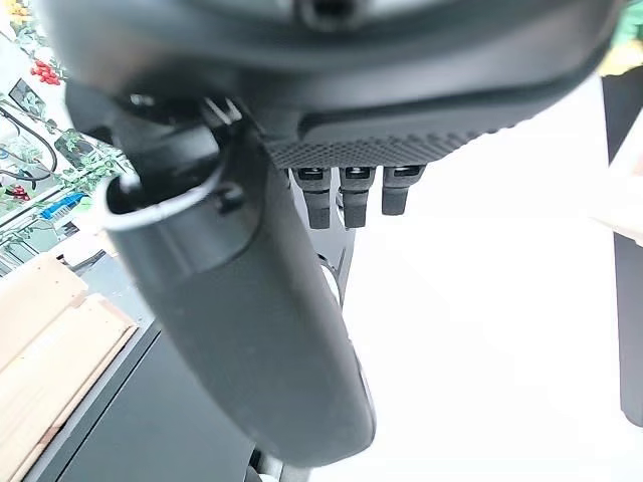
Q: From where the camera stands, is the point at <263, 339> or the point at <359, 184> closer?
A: point at <263, 339>
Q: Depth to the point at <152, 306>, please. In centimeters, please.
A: 5.7
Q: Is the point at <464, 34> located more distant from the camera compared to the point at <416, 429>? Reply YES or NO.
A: NO.
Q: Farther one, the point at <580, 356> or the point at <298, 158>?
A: point at <580, 356>
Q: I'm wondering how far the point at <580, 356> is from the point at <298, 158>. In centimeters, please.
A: 59.0
